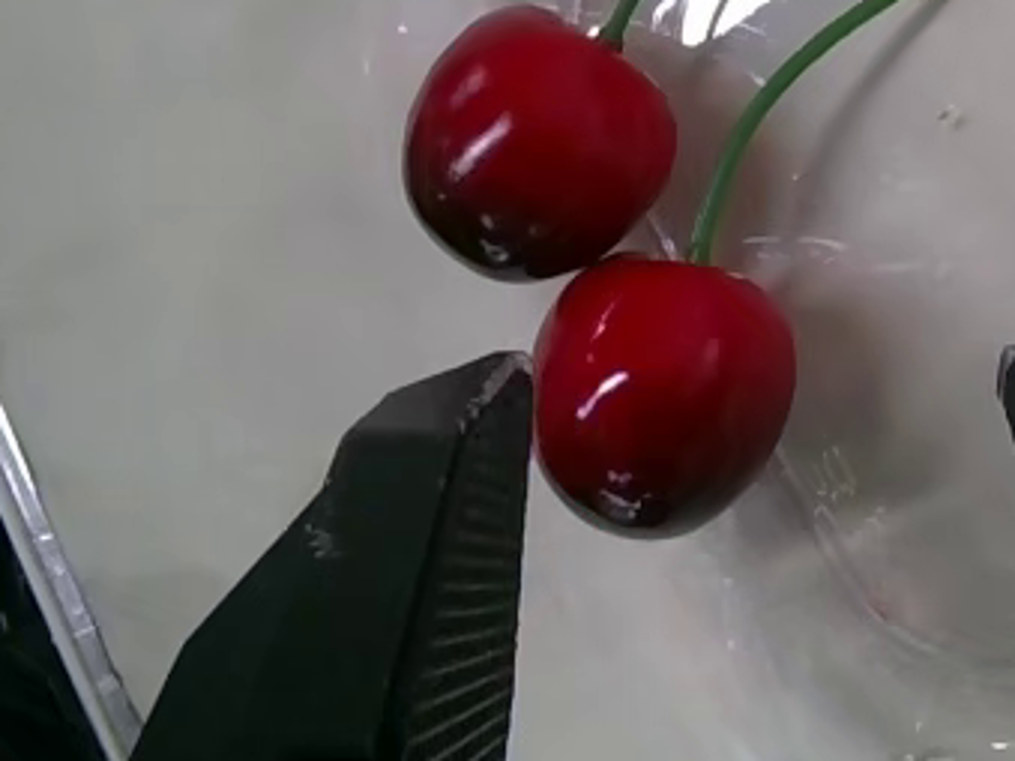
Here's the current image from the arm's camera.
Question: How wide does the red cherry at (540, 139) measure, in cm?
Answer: 2.7 centimetres

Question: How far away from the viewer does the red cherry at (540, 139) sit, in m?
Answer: 0.116 metres

